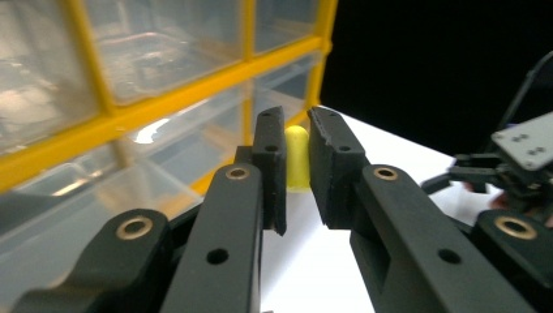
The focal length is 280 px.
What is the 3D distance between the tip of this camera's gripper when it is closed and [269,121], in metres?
0.011

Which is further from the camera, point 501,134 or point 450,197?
point 450,197

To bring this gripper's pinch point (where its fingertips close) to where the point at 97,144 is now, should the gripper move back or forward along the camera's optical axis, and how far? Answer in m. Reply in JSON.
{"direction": "forward", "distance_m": 0.051}

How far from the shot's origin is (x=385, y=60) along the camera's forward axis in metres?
1.009

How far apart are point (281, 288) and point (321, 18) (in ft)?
0.991

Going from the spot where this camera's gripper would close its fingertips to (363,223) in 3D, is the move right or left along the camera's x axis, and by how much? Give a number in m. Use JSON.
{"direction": "right", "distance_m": 0.020}

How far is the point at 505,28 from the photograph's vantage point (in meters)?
0.822

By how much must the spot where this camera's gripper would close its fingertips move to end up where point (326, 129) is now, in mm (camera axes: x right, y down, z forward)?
(12, -5, -10)

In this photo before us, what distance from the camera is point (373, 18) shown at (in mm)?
965

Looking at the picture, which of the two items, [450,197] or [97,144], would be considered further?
[450,197]

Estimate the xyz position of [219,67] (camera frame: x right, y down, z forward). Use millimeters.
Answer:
(-45, -71, 224)

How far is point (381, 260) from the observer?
2.88 inches

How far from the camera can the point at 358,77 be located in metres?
1.081

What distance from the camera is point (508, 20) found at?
0.812 meters

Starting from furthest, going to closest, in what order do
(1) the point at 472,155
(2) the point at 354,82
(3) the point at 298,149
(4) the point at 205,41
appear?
(2) the point at 354,82 > (1) the point at 472,155 > (4) the point at 205,41 > (3) the point at 298,149

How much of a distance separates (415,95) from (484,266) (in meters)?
1.092

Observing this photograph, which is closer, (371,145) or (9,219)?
(9,219)

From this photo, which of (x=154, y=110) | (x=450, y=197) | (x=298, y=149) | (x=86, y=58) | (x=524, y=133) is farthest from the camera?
(x=450, y=197)

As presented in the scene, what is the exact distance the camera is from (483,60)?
880 millimetres

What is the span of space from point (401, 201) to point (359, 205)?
0.015m

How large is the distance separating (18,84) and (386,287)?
0.169 metres

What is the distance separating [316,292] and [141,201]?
216mm

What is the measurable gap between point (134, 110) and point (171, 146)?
0.164 feet

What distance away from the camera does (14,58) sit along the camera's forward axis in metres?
0.124

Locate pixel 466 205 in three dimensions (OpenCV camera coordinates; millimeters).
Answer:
(295, 76, 437)

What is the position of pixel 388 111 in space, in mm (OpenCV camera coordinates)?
(426, -173, 1081)

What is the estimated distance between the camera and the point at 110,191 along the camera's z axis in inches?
7.11
